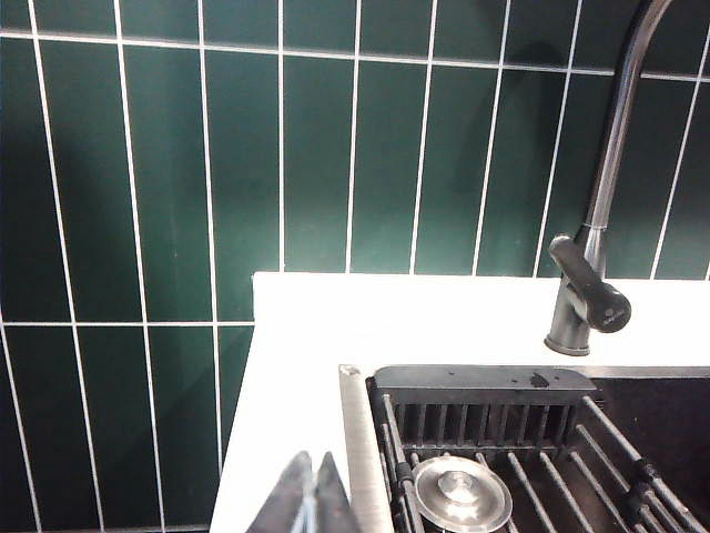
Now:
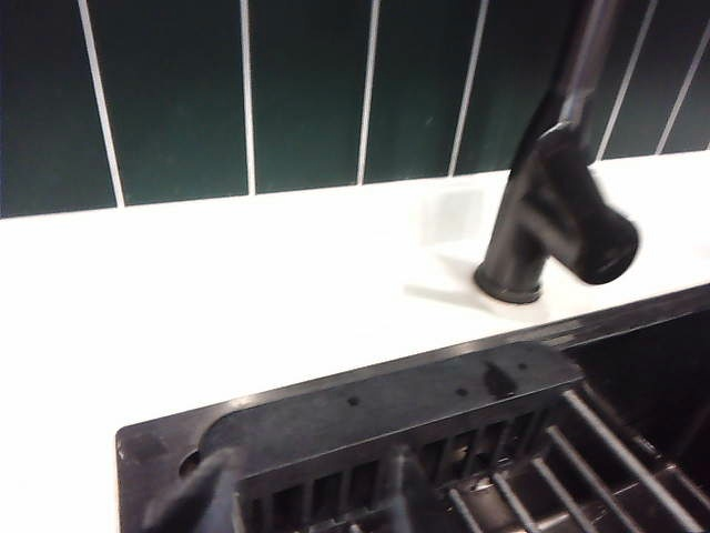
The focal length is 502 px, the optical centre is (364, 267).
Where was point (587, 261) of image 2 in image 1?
[593, 315]
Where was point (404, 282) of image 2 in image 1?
[496, 336]
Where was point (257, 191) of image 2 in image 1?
[414, 273]
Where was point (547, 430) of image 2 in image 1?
[576, 427]
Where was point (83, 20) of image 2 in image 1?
[350, 189]
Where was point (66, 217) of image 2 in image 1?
[322, 275]
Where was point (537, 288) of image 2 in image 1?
[585, 347]
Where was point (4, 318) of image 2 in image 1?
[286, 321]
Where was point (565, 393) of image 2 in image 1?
[584, 397]
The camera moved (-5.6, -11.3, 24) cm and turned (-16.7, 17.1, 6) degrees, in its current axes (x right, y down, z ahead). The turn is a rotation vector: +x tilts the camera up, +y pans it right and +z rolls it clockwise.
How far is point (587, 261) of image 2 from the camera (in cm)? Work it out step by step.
Same point in image 1: (593, 315)
Lens distortion: small
With the camera's turn undone = (593, 315) rotated by (16.7, -17.1, -6) degrees = (427, 153)
Shift in x = 427 - 587 = -160 px
Pixels from centre = 427 - 364 = 63 px
Depth = (focal length * move right - pixels from centre * move ahead) / shift = (502 * (-5.6) - 63 * 24) / (-160) = (-2811.2 - 1512) / (-160) = -4323.2 / (-160) = 27.0 cm
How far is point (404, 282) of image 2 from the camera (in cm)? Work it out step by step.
Same point in image 1: (496, 336)
Lens distortion: small
With the camera's turn undone = (496, 336) rotated by (16.7, -17.1, -6) degrees = (341, 182)
Shift in y = 182 - 282 = -100 px
Pixels from centre = 182 - 267 = -85 px
Depth = (focal length * move down - pixels from centre * move ahead) / shift = (502 * (-11.3) - (-85) * 24) / (-100) = (-5672.6 - (-2040)) / (-100) = -3632.6 / (-100) = 36.3 cm
